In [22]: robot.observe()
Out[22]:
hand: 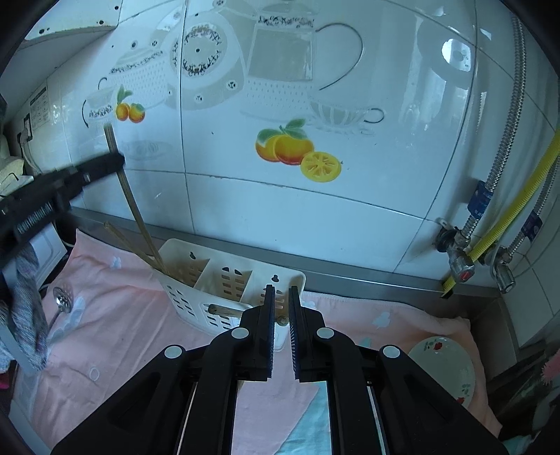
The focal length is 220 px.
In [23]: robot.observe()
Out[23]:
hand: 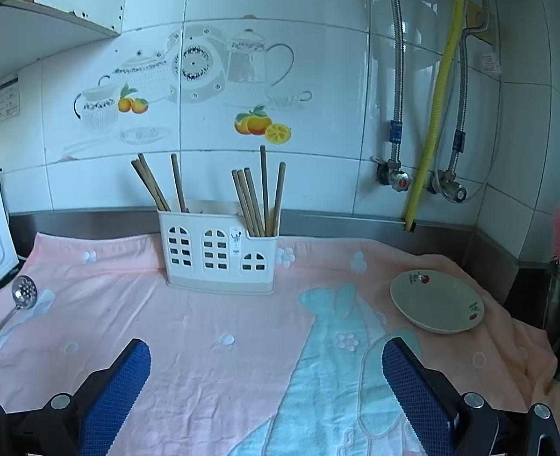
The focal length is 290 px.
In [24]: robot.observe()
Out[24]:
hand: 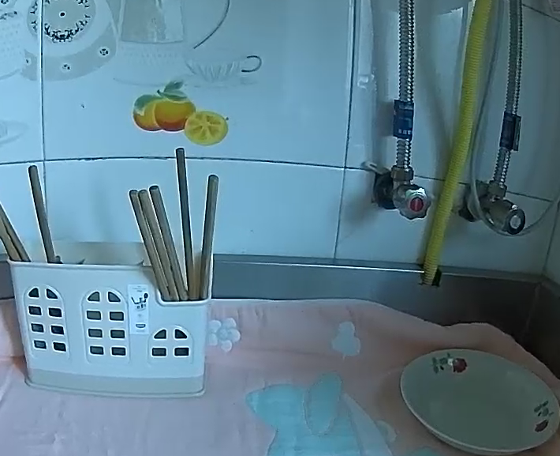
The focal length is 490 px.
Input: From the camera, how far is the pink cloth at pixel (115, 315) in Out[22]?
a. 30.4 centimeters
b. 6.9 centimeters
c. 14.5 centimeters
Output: a
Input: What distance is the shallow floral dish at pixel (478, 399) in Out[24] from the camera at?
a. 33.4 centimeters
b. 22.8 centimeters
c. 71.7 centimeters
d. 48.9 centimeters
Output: d
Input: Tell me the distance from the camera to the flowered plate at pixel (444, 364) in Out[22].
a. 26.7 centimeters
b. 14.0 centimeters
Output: a
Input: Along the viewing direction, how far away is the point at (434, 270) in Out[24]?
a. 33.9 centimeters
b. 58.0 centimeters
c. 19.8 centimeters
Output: b
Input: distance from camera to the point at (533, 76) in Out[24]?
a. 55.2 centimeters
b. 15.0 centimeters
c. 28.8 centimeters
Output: a
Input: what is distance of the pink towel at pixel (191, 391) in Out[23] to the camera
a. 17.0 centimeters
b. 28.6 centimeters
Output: b
